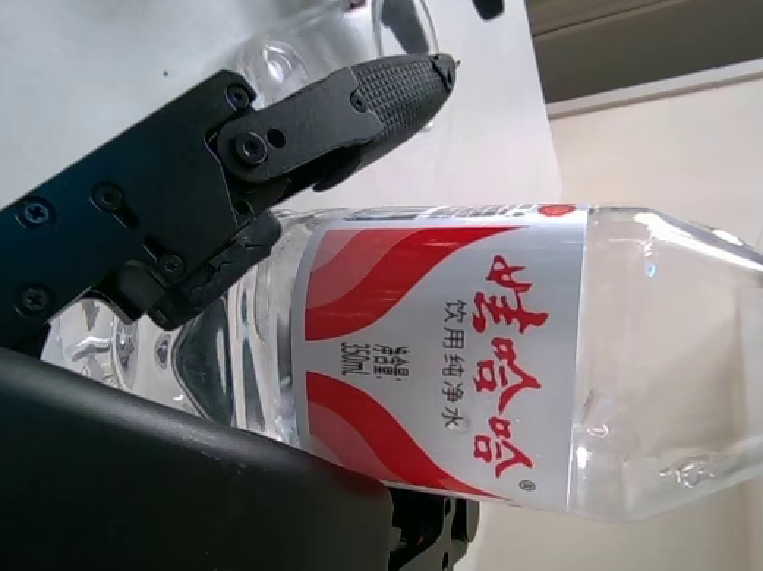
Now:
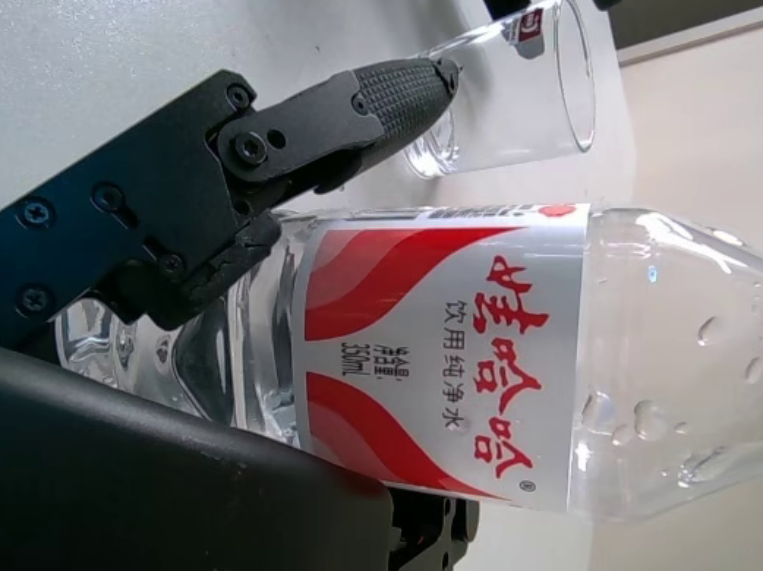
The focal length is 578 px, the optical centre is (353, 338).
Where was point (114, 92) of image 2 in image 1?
out of view
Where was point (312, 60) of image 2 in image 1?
[137, 20]
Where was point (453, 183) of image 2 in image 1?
hidden
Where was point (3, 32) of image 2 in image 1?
out of view
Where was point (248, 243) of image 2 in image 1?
on the gripper
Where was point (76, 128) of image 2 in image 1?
out of view
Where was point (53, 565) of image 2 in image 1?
on the gripper
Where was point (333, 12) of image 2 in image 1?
out of view
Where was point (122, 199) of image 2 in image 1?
on the gripper
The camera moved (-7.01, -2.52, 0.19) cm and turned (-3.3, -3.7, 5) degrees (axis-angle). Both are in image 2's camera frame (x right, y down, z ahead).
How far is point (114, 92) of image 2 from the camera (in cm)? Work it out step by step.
Same point in image 1: out of view, so can't triangulate
Depth ≈ 16.3 cm
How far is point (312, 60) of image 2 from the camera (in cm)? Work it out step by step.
Same point in image 1: (137, 20)
Lens distortion: small
Corrected for the turn = (137, 20) rotated by (3.3, 3.7, -5) degrees = (144, 2)
Shift in x = 144 - 312 = -168 px
Pixels from centre = 144 - 353 = -209 px
Depth = (focal length * move right - pixels from centre * move ahead) / shift = (578 * (-7.01) - (-209) * 0.19) / (-168) = (-4051.78 - (-39.71)) / (-168) = -4012.07 / (-168) = 23.9 cm
